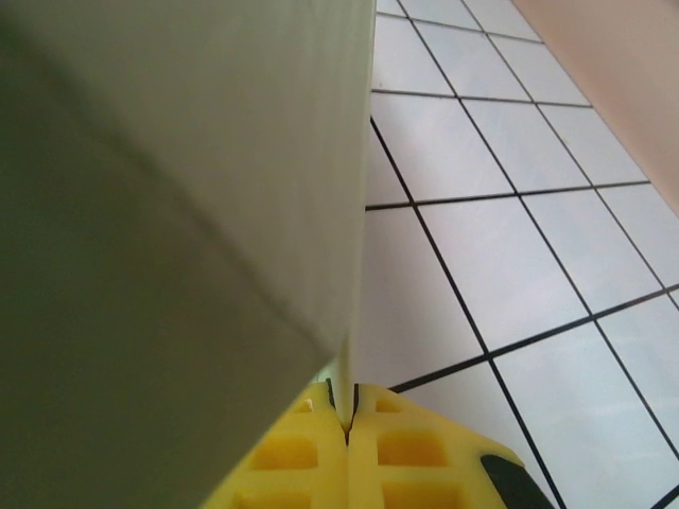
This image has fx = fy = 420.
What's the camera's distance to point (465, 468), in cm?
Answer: approximately 6.0cm
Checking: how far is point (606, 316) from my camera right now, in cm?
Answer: approximately 27.9cm
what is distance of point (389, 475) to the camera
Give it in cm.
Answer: approximately 5.8cm
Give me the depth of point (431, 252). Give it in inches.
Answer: approximately 9.7in
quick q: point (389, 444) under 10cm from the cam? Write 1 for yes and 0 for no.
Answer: 1
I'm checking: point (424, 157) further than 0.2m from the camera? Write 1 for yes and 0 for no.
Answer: 1
